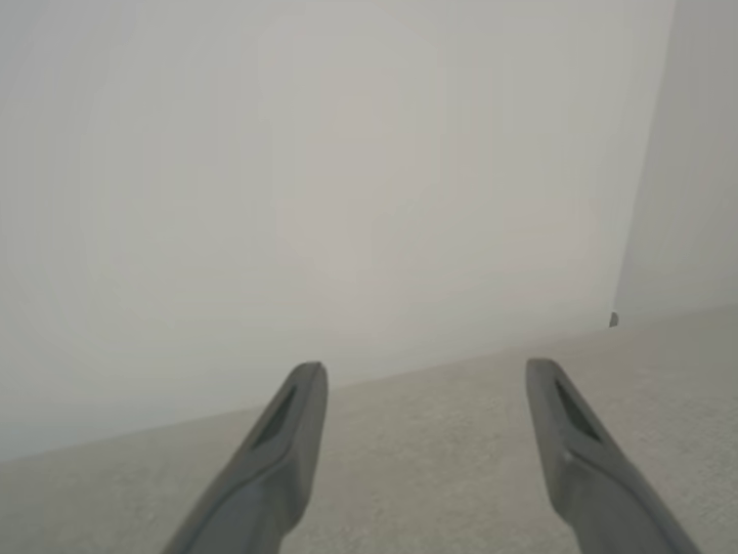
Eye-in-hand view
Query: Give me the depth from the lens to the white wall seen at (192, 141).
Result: The camera is 0.381 m from the white wall seen at (192, 141).
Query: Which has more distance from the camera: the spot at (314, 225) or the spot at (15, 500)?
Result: The spot at (314, 225) is farther.
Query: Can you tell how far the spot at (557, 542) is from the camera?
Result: 0.213 m.
